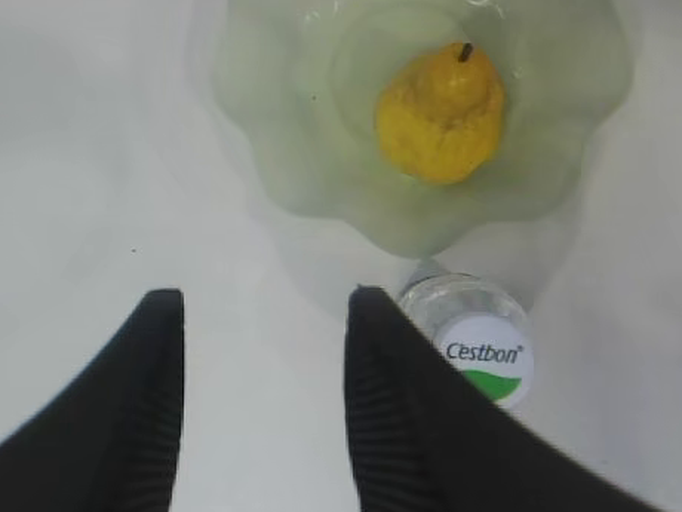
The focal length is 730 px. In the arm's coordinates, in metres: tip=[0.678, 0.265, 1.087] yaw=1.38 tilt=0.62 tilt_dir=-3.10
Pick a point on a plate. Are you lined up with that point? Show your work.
Plate: at (279, 115)
Where the gripper would land if lowered vertically: (345, 328)
Gap right in the image ≈ -0.034 m
Gap up in the image ≈ 0.121 m
Image right, in the arm's axes = (cos(yaw), sin(yaw)) = (cos(1.38), sin(1.38)) = (0.190, 0.982)
Image up, in the arm's axes = (-sin(yaw), cos(yaw)) = (-0.982, 0.190)
Move = gap right · image right + gap up · image up = -0.034 · (0.190, 0.982) + 0.121 · (-0.982, 0.190) = (-0.125, -0.010) m
Target = tip + move = (0.678, 0.265) + (-0.125, -0.010) = (0.553, 0.255) m
Length of the move = √((-0.125)² + (-0.010)²) = 0.125 m
Lined up (within 0.02 m)? 0.125 ≥ 0.02, so no
